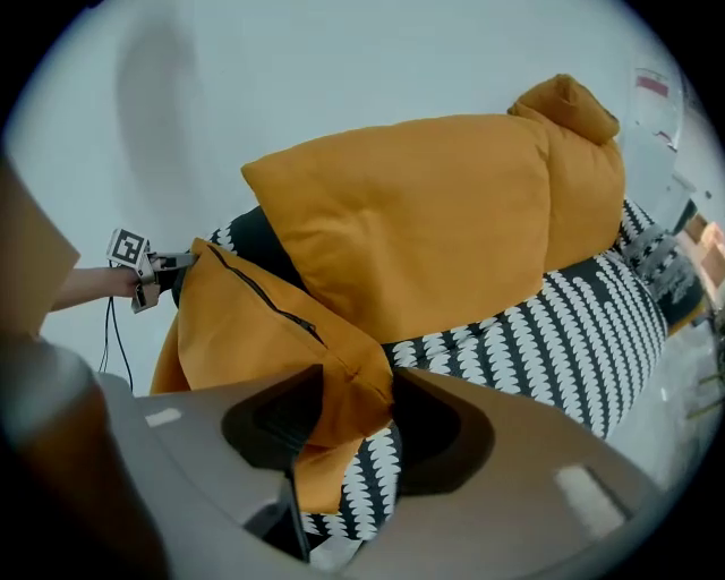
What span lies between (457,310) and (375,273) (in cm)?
15.8

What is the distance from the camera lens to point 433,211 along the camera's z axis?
0.631 feet

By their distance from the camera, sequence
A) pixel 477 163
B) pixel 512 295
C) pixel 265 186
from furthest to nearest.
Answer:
pixel 512 295, pixel 265 186, pixel 477 163

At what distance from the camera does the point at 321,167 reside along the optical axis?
18.3 centimetres

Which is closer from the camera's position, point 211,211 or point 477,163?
point 477,163

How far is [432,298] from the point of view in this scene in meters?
0.26

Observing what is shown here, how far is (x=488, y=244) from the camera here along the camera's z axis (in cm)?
20.8

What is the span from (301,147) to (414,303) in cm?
27.4

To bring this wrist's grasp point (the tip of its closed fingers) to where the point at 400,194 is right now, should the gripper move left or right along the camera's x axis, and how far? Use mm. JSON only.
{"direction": "right", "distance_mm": 53}

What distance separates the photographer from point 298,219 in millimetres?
218

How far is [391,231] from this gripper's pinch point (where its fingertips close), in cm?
16.6

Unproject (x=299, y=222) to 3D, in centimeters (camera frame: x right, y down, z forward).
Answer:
(-8.4, -8.8, 22.0)

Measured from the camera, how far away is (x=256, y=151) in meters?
0.26

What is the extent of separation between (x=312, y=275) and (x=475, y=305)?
0.28 metres

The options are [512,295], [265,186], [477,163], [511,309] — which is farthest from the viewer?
[511,309]

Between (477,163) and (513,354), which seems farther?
(513,354)

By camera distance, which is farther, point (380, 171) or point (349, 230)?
point (349, 230)

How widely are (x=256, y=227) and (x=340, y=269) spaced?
9.47 inches

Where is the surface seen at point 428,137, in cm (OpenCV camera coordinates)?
(8.2, -18.1, 16.1)

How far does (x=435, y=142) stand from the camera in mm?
161

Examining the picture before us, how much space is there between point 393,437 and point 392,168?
1.288 feet

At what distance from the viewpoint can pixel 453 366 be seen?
0.28 m

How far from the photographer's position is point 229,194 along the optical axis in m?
0.30

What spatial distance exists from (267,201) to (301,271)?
0.391 ft

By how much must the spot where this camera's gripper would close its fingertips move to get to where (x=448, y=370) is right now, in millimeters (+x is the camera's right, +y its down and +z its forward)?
(166, 101, 169)

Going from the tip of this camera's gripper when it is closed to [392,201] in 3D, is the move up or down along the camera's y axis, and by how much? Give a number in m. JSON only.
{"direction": "up", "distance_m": 0.155}

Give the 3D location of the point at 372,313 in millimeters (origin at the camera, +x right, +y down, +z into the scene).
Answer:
(17, 42, 267)
